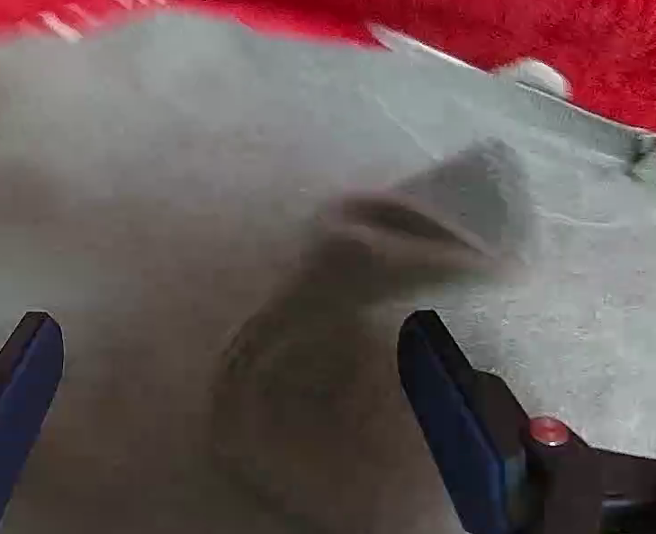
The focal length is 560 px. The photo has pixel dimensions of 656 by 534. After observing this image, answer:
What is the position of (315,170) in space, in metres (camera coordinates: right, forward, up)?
(-0.005, 0.230, 0.040)

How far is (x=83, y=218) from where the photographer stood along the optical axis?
0.193 metres

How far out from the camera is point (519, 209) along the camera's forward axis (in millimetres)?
241

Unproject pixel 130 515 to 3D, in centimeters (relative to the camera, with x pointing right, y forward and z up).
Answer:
(-5.5, 14.9, -7.7)

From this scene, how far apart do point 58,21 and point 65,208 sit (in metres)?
0.169

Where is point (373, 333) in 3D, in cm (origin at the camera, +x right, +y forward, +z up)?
(1.6, 19.0, -2.3)

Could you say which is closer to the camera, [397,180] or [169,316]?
[169,316]

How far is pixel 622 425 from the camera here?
0.594 feet

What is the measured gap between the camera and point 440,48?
0.945ft

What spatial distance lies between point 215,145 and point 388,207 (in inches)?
3.04

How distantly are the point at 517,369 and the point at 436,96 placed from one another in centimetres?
15.3

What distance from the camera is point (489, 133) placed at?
0.270 m

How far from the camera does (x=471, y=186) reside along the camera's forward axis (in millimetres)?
245

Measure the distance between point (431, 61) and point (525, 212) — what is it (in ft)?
0.342

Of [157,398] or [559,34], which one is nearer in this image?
[157,398]

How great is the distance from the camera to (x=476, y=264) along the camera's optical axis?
21.6 cm

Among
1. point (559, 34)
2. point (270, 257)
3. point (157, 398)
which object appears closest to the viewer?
point (157, 398)

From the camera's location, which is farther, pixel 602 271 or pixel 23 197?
pixel 602 271

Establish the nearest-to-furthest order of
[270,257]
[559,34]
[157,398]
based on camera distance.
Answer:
1. [157,398]
2. [270,257]
3. [559,34]

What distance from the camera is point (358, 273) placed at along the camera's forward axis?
0.203 metres

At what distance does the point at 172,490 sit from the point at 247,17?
0.265m

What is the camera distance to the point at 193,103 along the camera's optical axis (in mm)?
240

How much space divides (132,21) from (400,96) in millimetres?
154
